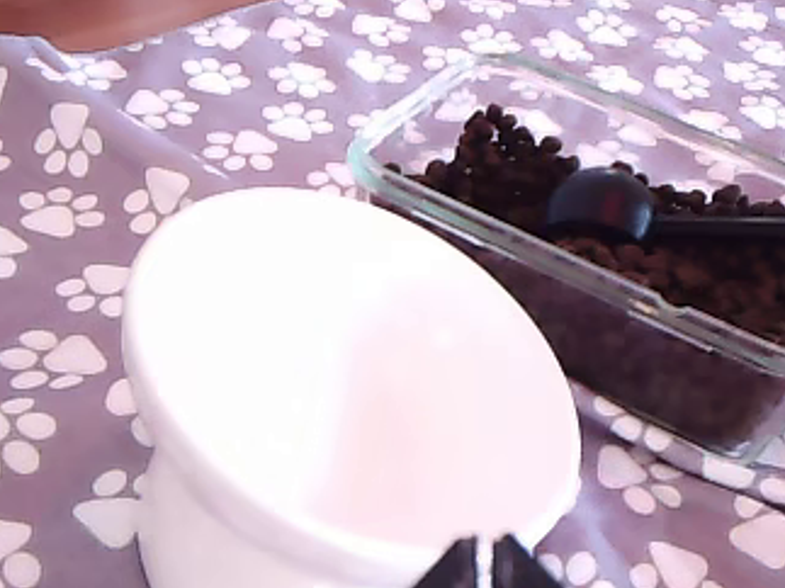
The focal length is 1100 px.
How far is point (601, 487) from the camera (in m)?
0.37
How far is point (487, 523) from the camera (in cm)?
28.3
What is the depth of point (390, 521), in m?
0.29
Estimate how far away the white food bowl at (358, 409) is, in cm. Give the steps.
Actual size ≈ 12.7 cm
Opposite edges: (141, 517), (499, 287)
Size in pixels = √((499 − 141)² + (517 − 287)²) = 426 px
Depth = focal length × actual size ÷ size in pixels = 1100 × 12.7 ÷ 426 = 32.8 cm
